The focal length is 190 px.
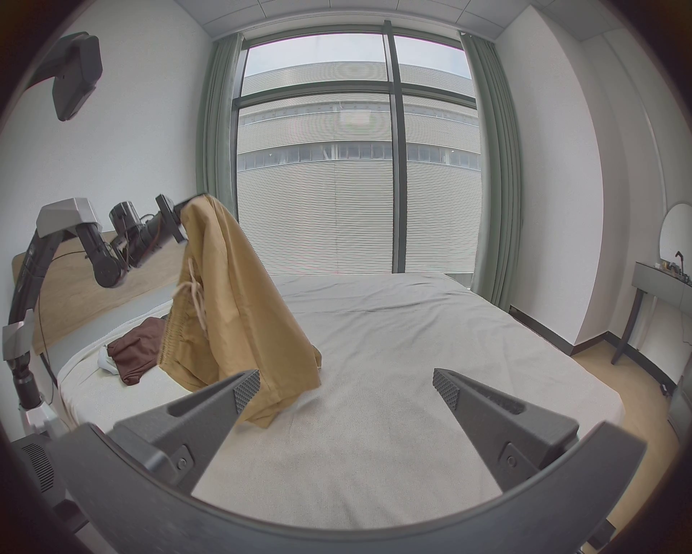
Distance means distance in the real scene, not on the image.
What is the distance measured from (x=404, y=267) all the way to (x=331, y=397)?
126.9 cm

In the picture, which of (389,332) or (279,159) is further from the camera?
(279,159)

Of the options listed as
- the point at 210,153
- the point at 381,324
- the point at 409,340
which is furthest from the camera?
the point at 210,153

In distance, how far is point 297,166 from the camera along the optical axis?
4.626ft

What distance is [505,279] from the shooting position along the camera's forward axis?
4.415ft

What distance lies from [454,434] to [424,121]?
192.9cm

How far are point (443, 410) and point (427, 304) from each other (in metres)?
0.617

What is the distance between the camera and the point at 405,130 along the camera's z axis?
4.075 ft

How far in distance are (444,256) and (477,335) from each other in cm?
104.4

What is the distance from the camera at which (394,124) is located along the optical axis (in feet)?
4.122

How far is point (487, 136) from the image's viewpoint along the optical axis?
3.533 ft

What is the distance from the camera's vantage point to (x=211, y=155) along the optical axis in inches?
46.22

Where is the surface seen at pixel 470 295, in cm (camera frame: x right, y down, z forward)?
(75.3, 10.5, 98.7)

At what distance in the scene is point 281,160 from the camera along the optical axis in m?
1.394

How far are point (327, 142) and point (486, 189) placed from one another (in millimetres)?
1379

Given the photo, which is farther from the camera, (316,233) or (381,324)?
(316,233)

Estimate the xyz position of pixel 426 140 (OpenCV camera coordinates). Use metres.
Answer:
(0.667, -1.126, 1.252)

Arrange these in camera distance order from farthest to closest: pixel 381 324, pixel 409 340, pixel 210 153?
1. pixel 210 153
2. pixel 381 324
3. pixel 409 340

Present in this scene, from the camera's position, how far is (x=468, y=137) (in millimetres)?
1208

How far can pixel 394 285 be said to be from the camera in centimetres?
119.1

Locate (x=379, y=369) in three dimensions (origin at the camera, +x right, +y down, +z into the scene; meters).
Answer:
(0.094, 0.254, 0.482)

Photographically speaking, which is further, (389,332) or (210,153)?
(210,153)

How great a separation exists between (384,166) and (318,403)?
5.418ft
